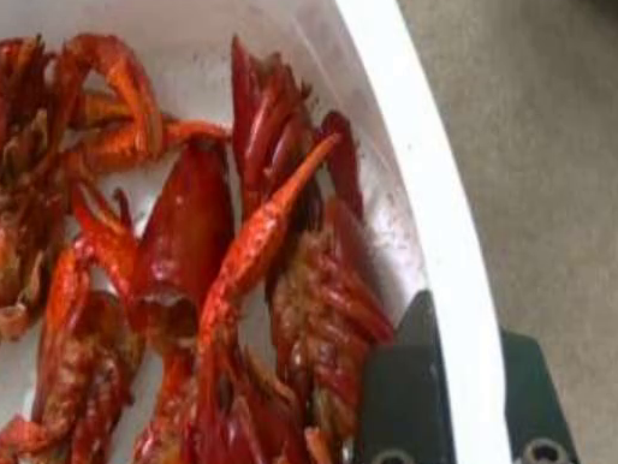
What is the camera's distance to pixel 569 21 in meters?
0.67

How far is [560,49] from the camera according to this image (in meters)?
0.67

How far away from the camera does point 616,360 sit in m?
0.63

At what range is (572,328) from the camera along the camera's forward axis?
0.66m

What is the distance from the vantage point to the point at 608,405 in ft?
2.07

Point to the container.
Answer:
(441,206)

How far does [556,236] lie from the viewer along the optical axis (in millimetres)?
667

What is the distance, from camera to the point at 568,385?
64.4cm

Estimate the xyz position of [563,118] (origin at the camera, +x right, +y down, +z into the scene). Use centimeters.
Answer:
(30.2, -10.2, 66.8)

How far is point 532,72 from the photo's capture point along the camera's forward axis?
688 millimetres
